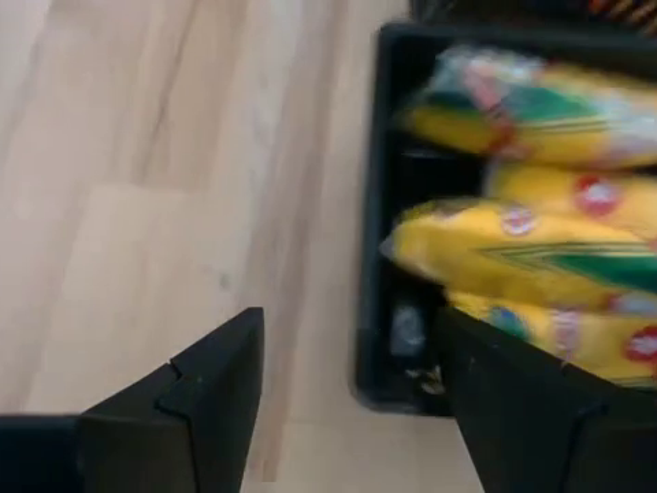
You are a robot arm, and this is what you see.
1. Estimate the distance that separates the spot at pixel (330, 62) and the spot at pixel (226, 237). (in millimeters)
around 91 millimetres
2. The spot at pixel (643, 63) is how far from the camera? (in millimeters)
around 141 millimetres
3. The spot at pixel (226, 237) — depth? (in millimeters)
around 173 millimetres
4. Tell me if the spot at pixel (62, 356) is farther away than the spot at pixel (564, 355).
yes
